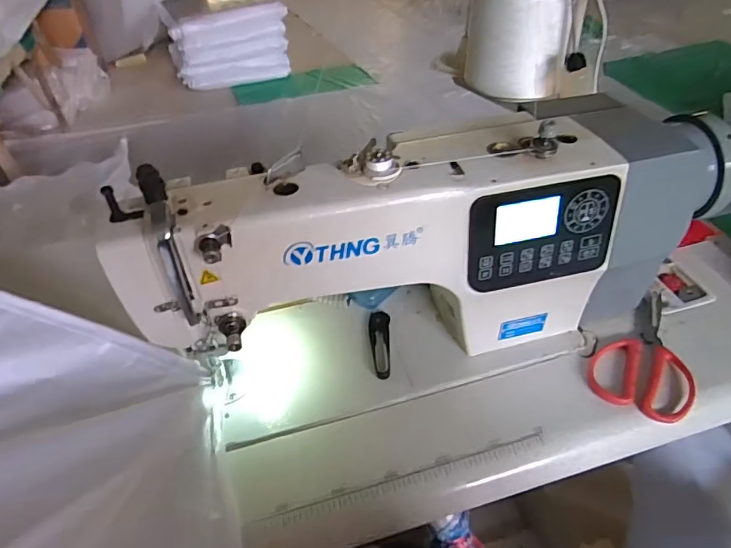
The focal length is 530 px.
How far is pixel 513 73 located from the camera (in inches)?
31.26

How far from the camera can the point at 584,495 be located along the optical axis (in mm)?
1150

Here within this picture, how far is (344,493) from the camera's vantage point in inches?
19.06

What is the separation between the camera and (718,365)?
2.247 ft

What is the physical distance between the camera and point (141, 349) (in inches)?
22.95

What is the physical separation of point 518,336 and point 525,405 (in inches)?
3.81

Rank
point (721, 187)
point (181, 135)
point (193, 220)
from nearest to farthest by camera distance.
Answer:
point (193, 220), point (721, 187), point (181, 135)

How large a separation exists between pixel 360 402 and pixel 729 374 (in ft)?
1.626

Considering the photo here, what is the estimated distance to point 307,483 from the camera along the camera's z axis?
49.0 centimetres

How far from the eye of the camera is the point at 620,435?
52.0cm

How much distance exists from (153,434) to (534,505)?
0.887 metres

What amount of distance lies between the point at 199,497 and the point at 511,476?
0.945ft

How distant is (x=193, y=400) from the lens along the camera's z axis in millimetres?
547

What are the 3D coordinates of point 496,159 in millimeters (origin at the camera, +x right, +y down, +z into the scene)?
(119, -103, 471)

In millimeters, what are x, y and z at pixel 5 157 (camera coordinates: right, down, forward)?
(-1296, -420, 1966)

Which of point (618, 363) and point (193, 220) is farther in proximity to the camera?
point (618, 363)

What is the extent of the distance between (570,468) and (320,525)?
0.810 ft

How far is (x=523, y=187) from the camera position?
452 mm

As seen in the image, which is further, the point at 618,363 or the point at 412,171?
the point at 618,363

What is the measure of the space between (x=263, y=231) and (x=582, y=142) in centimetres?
31.1

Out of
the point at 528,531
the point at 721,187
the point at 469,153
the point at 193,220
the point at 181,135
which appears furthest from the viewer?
the point at 181,135

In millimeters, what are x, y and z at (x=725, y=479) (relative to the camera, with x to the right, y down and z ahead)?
(481, 274, 680)

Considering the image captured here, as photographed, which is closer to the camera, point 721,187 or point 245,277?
point 245,277
